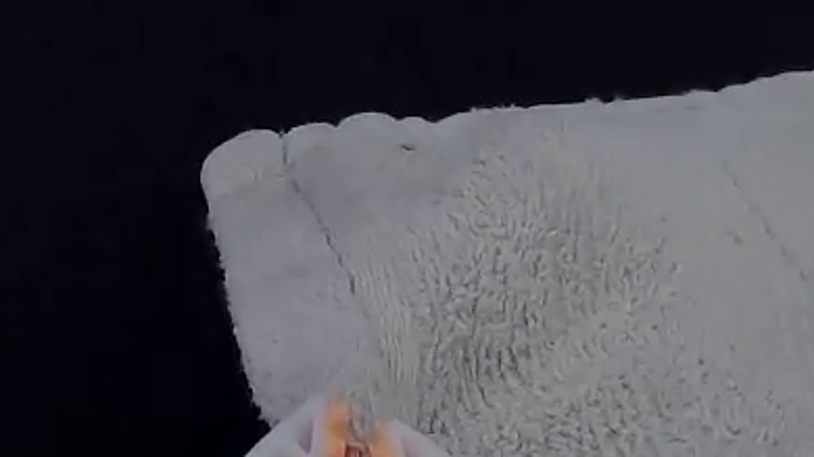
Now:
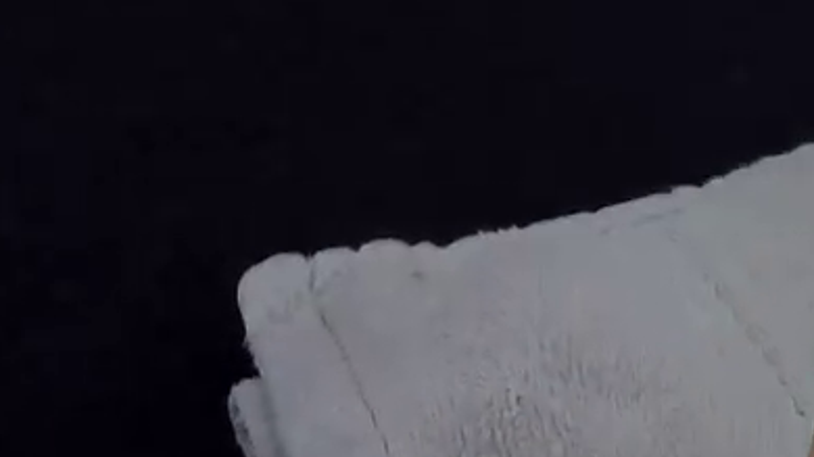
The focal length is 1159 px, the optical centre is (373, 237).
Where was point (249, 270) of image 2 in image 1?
moved
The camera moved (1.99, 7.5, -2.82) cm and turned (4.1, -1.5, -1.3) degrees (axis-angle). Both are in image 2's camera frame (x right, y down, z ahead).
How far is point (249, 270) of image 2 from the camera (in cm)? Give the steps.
Same point in image 1: it moved, so can't triangulate
Depth ≈ 20.2 cm
